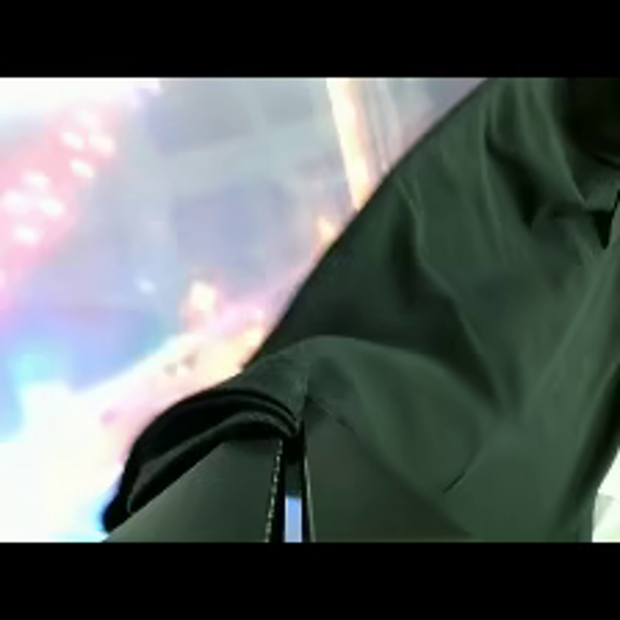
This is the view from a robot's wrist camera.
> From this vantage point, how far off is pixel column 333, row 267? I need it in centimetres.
33.4
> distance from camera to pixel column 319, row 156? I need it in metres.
0.318
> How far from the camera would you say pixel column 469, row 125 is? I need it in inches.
15.6
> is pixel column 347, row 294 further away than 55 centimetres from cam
Nope
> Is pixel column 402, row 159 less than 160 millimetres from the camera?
Nope
